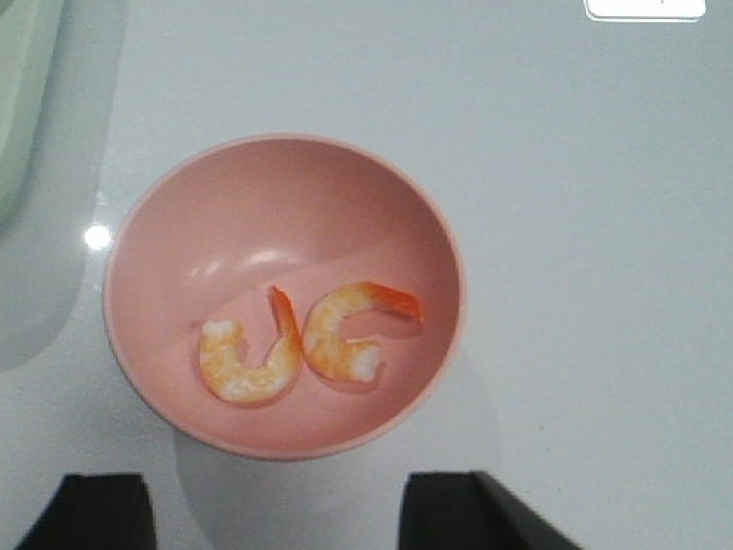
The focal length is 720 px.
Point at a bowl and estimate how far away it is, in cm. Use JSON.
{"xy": [298, 213], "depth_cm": 32.4}
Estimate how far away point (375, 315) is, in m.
0.312
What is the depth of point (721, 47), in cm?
38.9
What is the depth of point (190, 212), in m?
0.307
